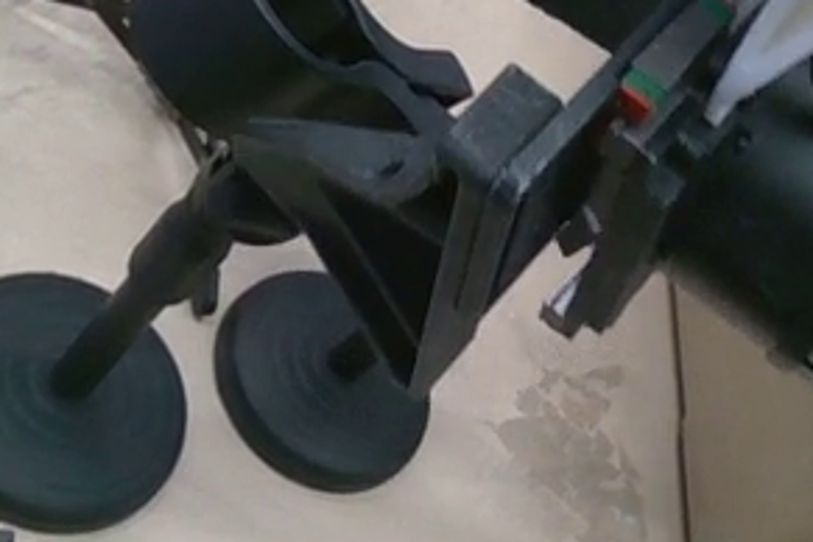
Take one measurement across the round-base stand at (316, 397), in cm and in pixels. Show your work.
True span ~ 10.5 cm
Edge pixels: (240, 296), (380, 481)
Span in the image = sqrt((380 - 240)**2 + (481 - 296)**2) = 232 px
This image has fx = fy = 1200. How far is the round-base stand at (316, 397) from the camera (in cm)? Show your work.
Distance = focal length * true span / span in the image = 1200 * 10.5 / 232 = 54.3 cm
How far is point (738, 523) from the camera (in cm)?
61.8
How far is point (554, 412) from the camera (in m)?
0.650
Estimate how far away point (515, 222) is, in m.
0.207
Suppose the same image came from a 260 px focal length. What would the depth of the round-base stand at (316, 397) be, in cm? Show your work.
Distance = focal length * true span / span in the image = 260 * 10.5 / 232 = 11.8 cm
